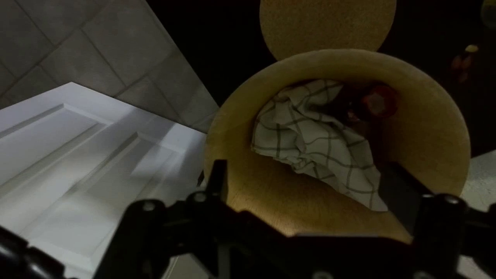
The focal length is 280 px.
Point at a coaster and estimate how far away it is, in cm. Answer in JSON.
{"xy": [327, 27], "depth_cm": 40.3}
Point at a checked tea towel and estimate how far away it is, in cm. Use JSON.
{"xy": [321, 143], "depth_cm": 38.8}
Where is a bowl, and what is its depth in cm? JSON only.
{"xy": [430, 116], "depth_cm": 31.4}
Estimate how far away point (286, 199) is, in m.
0.454
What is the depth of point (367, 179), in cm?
39.9
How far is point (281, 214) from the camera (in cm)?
43.4
